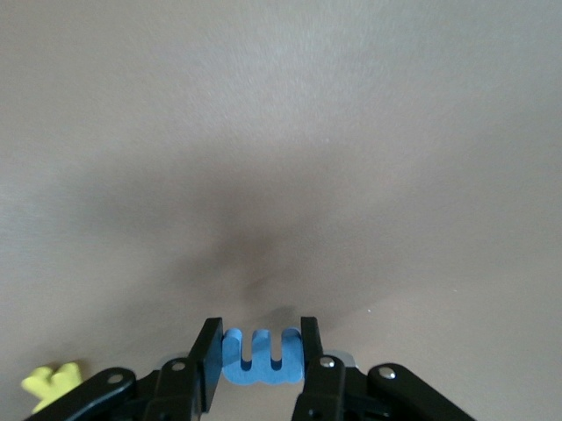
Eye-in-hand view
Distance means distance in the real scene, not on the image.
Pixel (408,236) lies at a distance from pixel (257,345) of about 9.3 cm.
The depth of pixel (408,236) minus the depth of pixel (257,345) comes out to 2.4 cm.
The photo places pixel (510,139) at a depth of 17.0 cm.
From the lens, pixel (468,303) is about 18.9 cm away.
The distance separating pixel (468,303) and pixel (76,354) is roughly 21.2 cm.
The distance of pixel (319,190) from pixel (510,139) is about 10.1 cm.
